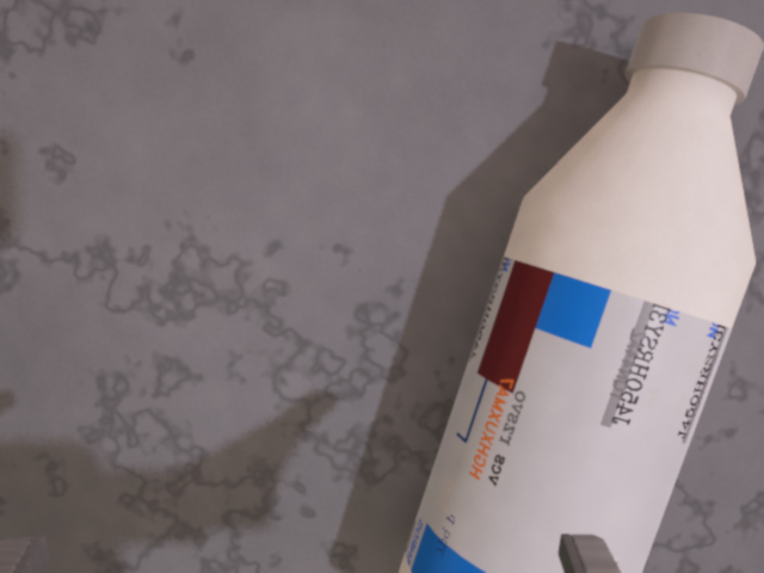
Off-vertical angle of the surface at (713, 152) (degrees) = 60 degrees
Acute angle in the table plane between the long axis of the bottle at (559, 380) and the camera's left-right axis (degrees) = 72 degrees
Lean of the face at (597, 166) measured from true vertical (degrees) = 34 degrees
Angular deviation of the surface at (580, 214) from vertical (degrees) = 46 degrees
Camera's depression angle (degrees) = 84 degrees
